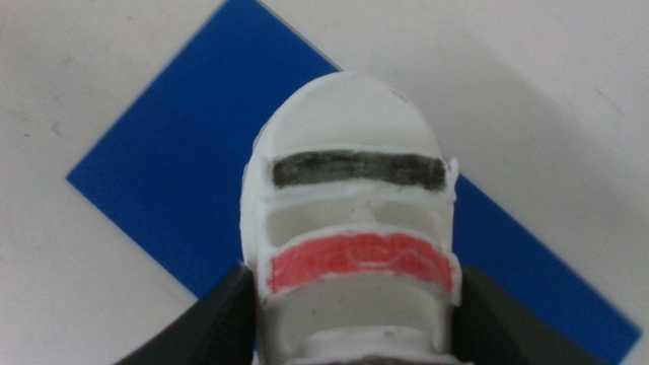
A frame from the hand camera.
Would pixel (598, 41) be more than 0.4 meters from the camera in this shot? no
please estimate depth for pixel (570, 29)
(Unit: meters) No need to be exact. 0.19 meters
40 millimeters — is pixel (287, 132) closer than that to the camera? no
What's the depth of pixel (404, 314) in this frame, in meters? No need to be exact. 0.09 meters
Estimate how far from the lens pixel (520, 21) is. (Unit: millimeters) 190 millimeters
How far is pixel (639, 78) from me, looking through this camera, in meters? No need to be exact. 0.19 meters
